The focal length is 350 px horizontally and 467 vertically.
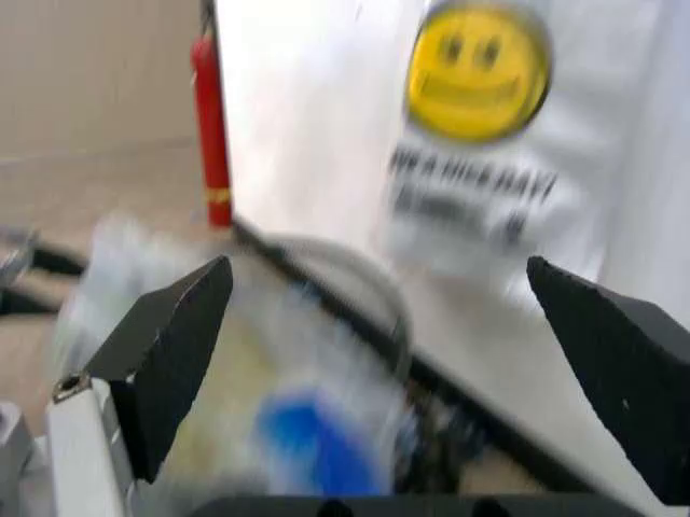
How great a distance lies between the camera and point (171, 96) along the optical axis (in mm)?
2055

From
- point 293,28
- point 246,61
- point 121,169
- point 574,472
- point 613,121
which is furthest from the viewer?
point 121,169

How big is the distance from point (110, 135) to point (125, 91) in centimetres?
20.2

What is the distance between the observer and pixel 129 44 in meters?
1.863

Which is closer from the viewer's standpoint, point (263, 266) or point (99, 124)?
point (263, 266)

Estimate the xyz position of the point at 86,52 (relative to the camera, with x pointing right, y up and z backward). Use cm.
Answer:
(-130.6, 79.1, -176.3)

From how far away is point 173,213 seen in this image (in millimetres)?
1225

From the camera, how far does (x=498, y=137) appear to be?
1.249 feet

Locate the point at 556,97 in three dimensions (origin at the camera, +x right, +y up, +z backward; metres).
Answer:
(0.216, 0.122, -0.349)

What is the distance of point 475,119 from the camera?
38.8cm

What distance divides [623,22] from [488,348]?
31.5 centimetres

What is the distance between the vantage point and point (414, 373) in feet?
1.964

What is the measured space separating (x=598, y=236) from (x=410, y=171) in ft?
0.665

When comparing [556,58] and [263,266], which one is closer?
[556,58]

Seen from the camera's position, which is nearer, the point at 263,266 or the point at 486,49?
the point at 486,49

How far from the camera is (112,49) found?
1824 mm

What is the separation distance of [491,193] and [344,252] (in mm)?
346

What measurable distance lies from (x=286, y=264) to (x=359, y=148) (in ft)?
1.159

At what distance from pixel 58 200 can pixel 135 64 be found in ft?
2.800

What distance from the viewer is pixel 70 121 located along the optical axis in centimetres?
180.2

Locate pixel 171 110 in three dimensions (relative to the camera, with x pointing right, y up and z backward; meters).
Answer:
(-1.021, 0.667, -2.079)

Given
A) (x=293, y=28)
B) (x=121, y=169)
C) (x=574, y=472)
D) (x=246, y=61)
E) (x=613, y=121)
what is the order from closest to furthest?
(x=613, y=121) → (x=574, y=472) → (x=293, y=28) → (x=246, y=61) → (x=121, y=169)

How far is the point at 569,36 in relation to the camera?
1.090 ft
